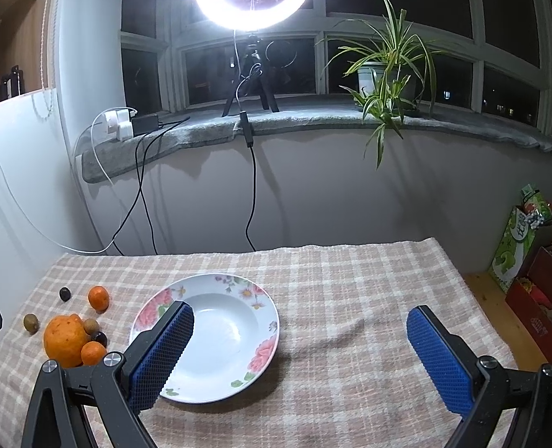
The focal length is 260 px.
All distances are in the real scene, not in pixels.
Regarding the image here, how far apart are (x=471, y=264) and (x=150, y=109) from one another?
1400 mm

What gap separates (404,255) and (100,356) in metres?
0.459

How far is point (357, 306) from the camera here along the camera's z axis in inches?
11.87

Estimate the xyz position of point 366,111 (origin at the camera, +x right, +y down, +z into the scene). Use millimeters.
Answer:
(135, -175, 352)

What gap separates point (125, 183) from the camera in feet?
1.765

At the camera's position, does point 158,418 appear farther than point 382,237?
No

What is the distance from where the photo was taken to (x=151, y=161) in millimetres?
505

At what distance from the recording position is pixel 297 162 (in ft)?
1.642

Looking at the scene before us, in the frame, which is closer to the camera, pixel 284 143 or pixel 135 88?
pixel 284 143

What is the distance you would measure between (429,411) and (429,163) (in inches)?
18.91

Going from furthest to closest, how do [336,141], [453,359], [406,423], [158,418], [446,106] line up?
[446,106]
[336,141]
[158,418]
[406,423]
[453,359]

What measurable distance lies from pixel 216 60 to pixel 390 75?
0.991 meters

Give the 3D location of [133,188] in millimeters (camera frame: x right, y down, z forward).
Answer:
(-340, -85, 545)

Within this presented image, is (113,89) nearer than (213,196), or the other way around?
(213,196)

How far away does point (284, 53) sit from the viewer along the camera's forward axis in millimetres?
1016

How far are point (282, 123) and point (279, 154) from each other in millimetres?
65

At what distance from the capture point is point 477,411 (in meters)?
0.037

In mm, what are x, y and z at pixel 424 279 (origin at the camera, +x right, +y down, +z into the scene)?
(213, 79, 322)

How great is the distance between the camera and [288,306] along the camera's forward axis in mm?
317

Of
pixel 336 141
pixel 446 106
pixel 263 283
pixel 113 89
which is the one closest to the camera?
pixel 263 283

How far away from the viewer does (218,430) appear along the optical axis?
7.00 inches

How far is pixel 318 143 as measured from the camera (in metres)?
0.476

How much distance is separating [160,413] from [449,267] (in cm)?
42.7
